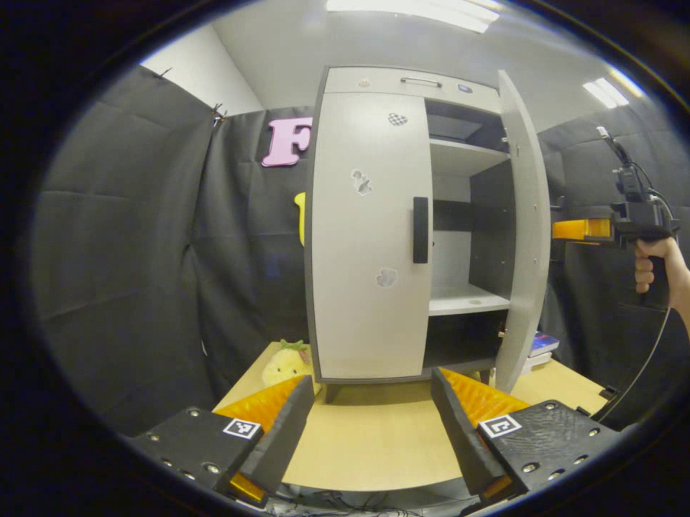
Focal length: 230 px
Give me the depth of the shelves at pixel [465, 298]. -> 59.5 centimetres
closer to camera: the black vertical handle at pixel [420, 230] or pixel [445, 222]? -> The black vertical handle at pixel [420, 230]
Which one is closer up, the yellow plush toy at pixel [285, 362] or pixel [354, 92]? -> Pixel [354, 92]
Nearer to camera: pixel [491, 177], or pixel [254, 322]? -> Pixel [491, 177]
What depth would a depth sensor at the camera report for pixel [262, 225]? -> 104.8 centimetres
Is pixel [354, 189] farther from the camera than pixel [299, 230], or is it the other way around? -> Pixel [299, 230]
